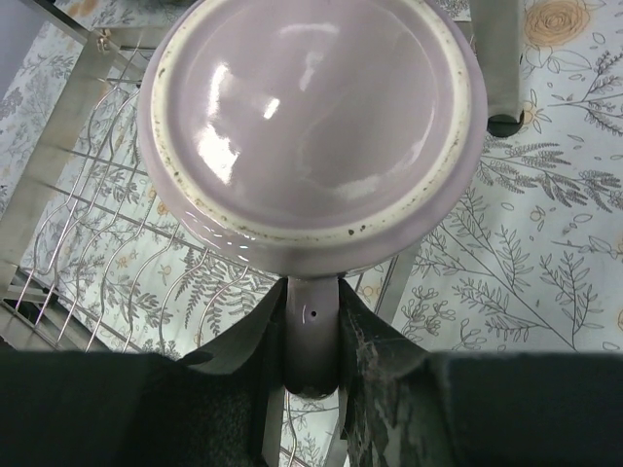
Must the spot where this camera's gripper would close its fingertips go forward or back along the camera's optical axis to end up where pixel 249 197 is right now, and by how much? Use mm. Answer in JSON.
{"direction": "back", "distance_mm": 49}

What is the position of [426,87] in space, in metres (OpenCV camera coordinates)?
(0.031, -0.042, 0.106)

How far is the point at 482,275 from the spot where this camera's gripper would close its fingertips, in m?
0.130

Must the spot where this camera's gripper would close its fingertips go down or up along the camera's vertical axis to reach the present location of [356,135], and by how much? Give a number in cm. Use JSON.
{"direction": "up", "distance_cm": 4.6}

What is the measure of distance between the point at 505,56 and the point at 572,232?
105 mm

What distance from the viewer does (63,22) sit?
0.988ft

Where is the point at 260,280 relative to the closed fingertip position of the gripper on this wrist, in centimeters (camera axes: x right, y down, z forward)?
(-4.2, 1.5, 15.0)

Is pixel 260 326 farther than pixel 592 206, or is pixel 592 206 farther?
pixel 592 206

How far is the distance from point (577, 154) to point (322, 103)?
0.196m

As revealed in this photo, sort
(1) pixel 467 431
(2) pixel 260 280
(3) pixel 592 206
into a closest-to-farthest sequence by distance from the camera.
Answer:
(1) pixel 467 431 < (3) pixel 592 206 < (2) pixel 260 280

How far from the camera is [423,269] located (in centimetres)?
24.7

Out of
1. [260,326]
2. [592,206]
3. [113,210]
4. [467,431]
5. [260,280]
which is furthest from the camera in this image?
[113,210]

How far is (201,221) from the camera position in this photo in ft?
0.329

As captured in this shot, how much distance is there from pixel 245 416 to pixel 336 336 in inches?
1.94

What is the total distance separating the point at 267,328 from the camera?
95mm

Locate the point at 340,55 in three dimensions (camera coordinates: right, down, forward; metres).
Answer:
(0.007, -0.052, 0.109)

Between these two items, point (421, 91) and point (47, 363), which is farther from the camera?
point (421, 91)

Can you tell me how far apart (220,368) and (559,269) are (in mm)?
215

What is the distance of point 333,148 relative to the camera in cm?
10.3

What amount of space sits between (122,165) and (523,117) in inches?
15.21

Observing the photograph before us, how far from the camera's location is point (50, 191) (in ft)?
1.219

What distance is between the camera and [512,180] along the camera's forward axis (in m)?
0.237

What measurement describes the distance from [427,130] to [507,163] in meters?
0.167

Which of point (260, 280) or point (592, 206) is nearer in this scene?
point (592, 206)

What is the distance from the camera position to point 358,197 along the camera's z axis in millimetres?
100

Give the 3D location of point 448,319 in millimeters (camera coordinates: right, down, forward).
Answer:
(81, 50, 232)

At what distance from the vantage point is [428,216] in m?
0.101
